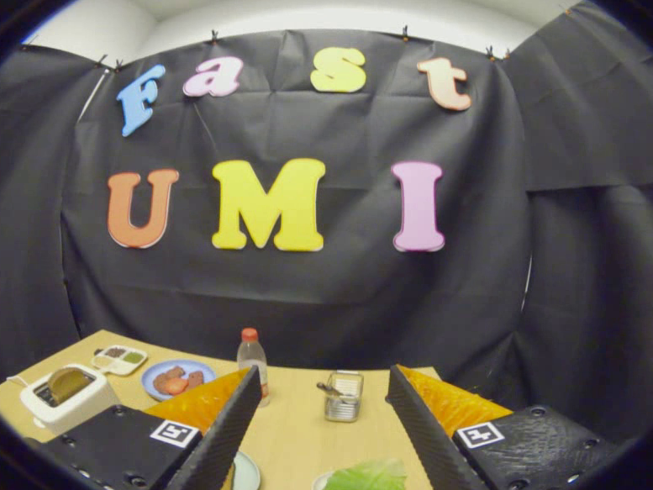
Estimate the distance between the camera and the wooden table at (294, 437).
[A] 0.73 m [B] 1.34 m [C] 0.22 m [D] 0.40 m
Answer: D
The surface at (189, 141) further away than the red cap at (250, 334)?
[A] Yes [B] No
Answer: A
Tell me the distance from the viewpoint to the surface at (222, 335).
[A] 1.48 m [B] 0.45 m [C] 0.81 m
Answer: C
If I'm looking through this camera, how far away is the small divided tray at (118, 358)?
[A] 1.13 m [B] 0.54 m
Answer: B
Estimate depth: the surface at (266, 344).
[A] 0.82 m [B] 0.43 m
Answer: A
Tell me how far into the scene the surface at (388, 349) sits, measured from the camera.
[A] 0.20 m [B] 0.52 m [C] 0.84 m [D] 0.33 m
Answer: C
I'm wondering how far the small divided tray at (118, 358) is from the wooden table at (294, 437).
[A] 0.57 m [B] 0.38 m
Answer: A
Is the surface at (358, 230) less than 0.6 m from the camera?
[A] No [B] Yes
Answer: A
